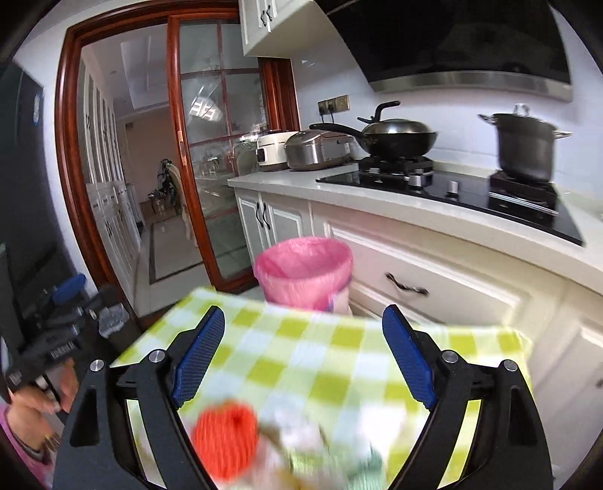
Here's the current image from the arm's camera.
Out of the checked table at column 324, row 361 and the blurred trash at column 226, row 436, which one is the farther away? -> The checked table.
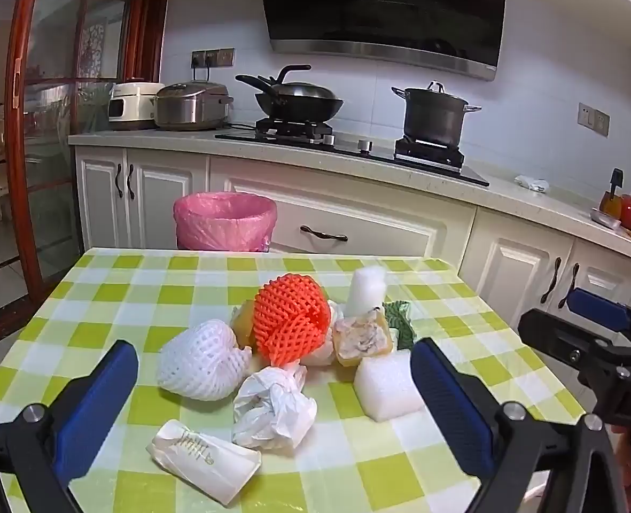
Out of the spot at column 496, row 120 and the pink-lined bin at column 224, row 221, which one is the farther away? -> The spot at column 496, row 120.
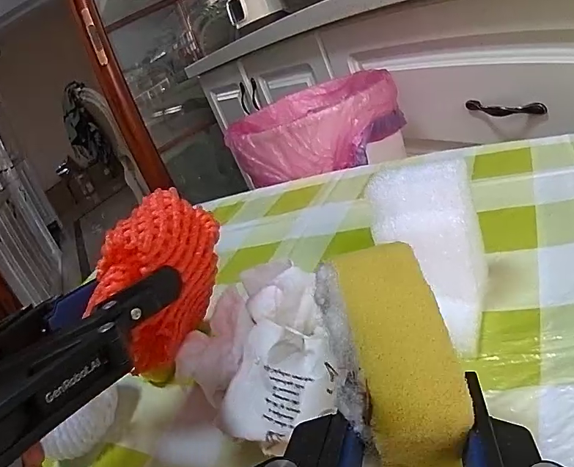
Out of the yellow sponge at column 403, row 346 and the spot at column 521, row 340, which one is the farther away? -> The spot at column 521, row 340.
